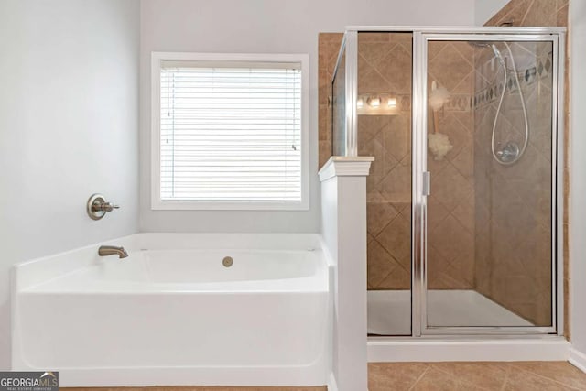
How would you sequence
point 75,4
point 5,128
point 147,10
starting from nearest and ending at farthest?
point 5,128 → point 75,4 → point 147,10

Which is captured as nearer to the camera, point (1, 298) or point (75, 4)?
point (1, 298)

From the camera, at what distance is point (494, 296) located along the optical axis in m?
2.06

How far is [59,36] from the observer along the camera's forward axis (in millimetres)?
1779

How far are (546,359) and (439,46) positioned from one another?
5.91 ft

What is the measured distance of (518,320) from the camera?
77.7 inches

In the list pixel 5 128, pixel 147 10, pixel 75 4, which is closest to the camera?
pixel 5 128

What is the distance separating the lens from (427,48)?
191 cm

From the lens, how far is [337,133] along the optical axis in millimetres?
2332

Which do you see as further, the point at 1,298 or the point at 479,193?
the point at 479,193

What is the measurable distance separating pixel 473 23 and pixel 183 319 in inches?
113

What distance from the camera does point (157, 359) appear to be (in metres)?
1.55

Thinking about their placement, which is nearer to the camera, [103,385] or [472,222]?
[103,385]

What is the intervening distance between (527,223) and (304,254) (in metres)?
1.36

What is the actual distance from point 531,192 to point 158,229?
2.50 metres

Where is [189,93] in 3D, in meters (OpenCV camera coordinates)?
(-0.79, -0.78, 2.67)

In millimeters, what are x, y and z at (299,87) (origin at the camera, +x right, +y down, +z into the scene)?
(52, -826, 2658)

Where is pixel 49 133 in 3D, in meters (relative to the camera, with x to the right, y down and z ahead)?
(-1.20, -0.31, 1.72)

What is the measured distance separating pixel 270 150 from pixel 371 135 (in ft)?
3.11

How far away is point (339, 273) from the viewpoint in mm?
1458

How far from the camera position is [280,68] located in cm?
264

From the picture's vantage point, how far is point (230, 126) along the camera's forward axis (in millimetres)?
2674

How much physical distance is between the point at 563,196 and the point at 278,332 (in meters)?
1.70
